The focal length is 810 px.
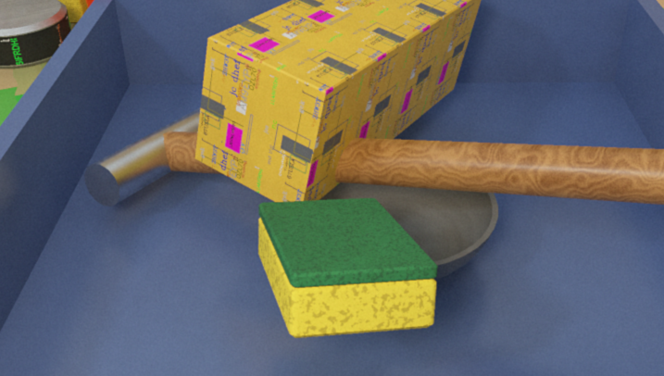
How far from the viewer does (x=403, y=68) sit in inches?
17.80

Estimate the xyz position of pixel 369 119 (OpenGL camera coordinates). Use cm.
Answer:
(2.0, 3.7, -44.1)

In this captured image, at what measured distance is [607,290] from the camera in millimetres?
424

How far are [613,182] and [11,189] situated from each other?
0.976 ft

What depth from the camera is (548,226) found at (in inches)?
18.50

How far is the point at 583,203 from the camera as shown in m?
0.488

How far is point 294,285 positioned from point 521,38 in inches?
14.28

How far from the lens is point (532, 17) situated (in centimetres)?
59.0

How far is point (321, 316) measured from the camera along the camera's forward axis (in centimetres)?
31.3

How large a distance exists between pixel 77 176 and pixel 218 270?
0.443ft

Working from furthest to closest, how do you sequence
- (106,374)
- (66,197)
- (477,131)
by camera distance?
1. (477,131)
2. (66,197)
3. (106,374)

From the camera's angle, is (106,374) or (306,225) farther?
(106,374)

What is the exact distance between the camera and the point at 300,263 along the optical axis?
31.6cm

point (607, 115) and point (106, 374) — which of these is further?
point (607, 115)

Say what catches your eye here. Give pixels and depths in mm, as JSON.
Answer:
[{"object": "can", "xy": [16, 31], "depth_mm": 648}, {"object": "sponge", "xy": [344, 268], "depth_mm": 313}, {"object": "hammer", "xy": [433, 168], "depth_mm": 401}, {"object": "box", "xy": [331, 75], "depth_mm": 387}]

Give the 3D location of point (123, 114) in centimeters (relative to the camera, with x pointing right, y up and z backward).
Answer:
(-15.3, 5.4, -59.2)

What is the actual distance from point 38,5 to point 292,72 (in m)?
0.398

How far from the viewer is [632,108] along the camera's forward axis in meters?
0.577
